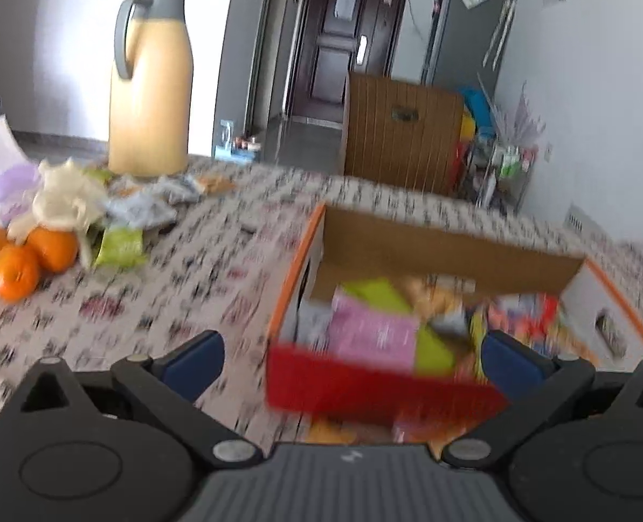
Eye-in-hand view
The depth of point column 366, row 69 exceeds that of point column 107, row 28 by 2.01 m.
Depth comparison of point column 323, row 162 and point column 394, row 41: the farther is point column 394, row 41.
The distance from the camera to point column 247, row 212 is 0.54 m.
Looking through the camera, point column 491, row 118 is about 2.45 m away.
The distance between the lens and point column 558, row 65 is 1.67 m.
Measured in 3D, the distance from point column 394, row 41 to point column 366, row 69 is 0.48 m.
